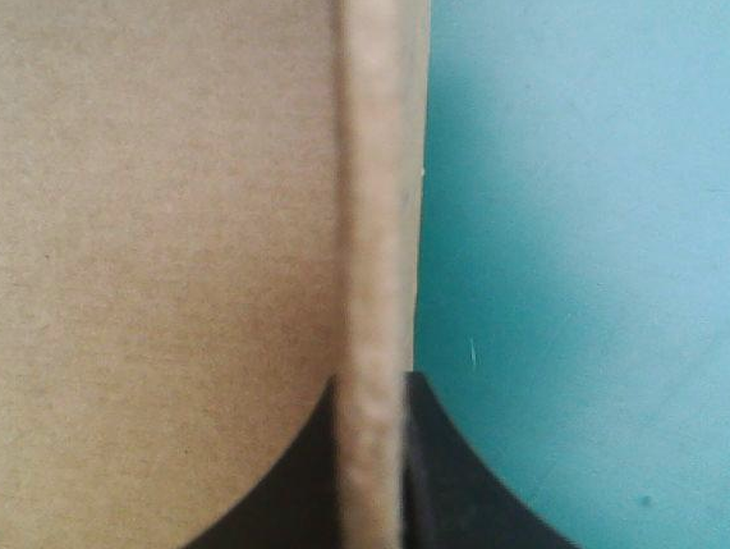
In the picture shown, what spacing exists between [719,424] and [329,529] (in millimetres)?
187

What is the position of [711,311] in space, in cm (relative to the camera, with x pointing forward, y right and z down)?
(21.0, 11.4, 1.2)

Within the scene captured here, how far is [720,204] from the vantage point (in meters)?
0.205

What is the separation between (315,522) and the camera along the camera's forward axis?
73mm

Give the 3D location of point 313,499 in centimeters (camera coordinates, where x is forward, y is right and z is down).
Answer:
(7.8, -0.6, 2.7)

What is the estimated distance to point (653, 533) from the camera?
0.722ft

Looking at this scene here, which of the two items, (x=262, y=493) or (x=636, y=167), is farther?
(x=636, y=167)

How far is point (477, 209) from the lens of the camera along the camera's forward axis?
223 mm

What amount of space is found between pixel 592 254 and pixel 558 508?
0.091 m

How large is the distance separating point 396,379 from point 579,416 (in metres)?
0.131

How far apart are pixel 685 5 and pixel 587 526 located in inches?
6.99

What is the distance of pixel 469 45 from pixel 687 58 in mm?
70

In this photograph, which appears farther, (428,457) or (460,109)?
(460,109)

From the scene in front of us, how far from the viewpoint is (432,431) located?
0.314ft

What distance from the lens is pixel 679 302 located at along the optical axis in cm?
21.1

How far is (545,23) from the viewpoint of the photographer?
0.690 feet

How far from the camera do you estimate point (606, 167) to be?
21.2 cm

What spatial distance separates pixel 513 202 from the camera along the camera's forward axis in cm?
22.0

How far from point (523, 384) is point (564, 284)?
0.038 metres

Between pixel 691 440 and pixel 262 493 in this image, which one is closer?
pixel 262 493

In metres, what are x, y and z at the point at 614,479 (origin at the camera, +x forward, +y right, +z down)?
(0.221, 0.086, 0.070)
